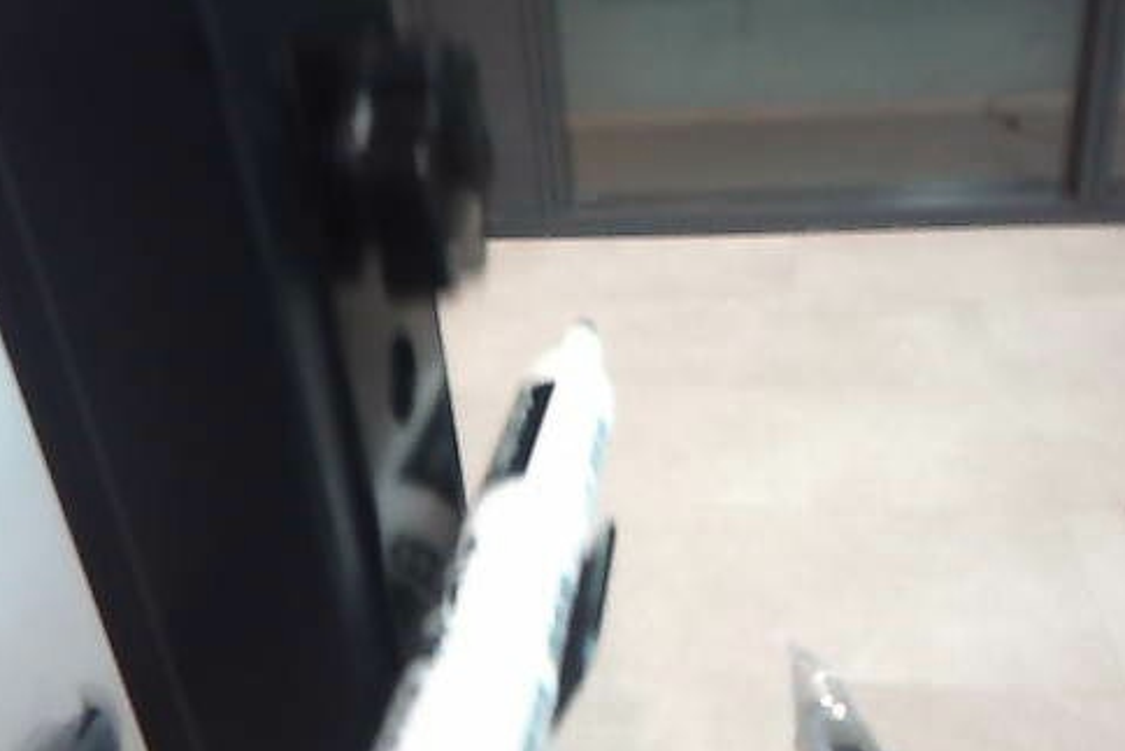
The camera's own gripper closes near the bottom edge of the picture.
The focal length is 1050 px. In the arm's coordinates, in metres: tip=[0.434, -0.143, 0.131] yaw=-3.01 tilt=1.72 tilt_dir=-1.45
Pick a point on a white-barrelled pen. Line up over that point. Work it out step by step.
White-barrelled pen: at (510, 612)
Going straight down, the gripper lands at: (456, 719)
Error right in the image ≈ 0.004 m
Error up in the image ≈ 0.011 m
Image right, in the arm's axes = (cos(yaw), sin(yaw)) = (cos(-3.01), sin(-3.01)) = (-0.991, -0.131)
Image up, in the arm's axes = (-sin(yaw), cos(yaw)) = (0.131, -0.991)
Move = error right × image right + error up × image up = 0.004 × (-0.991, -0.131) + 0.011 × (0.131, -0.991) = (-0.003, -0.011) m
Target = tip + move = (0.434, -0.143) + (-0.003, -0.011) = (0.431, -0.154) m
Distance to move = √((-0.003)² + (-0.011)²) = 0.011 m
Already lined up (within 0.02 m)? 0.011 < 0.02, so yes
